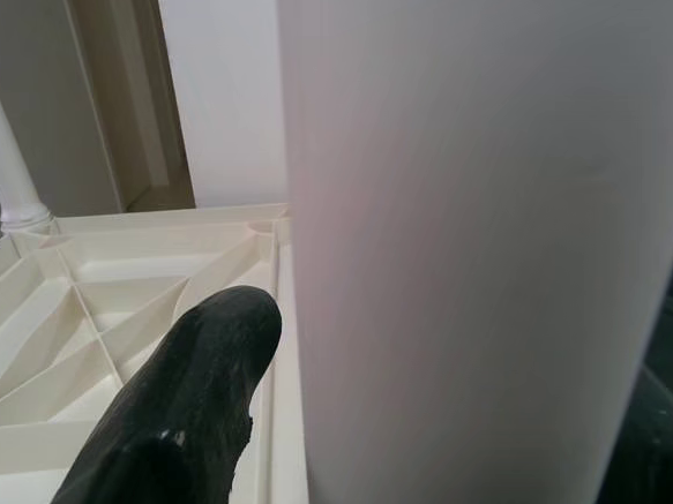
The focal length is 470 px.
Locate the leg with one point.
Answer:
(484, 213)

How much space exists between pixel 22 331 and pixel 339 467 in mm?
397

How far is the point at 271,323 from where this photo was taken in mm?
88

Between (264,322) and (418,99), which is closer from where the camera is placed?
(418,99)

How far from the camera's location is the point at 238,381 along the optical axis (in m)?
0.071

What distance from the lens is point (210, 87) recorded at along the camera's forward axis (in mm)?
489

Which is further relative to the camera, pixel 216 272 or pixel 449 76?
pixel 216 272

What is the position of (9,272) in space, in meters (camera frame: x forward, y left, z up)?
(0.421, 0.298, -0.019)

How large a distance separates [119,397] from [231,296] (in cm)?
3.1

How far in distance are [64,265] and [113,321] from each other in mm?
131

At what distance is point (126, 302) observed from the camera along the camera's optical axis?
15.67 inches

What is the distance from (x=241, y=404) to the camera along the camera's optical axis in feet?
0.237

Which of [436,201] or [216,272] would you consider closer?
[436,201]

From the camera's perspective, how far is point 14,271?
16.83 inches

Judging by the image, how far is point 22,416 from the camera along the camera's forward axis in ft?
0.921

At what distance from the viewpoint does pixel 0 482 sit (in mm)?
239

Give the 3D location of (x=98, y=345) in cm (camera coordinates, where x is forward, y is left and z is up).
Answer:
(34.4, 17.7, -6.9)
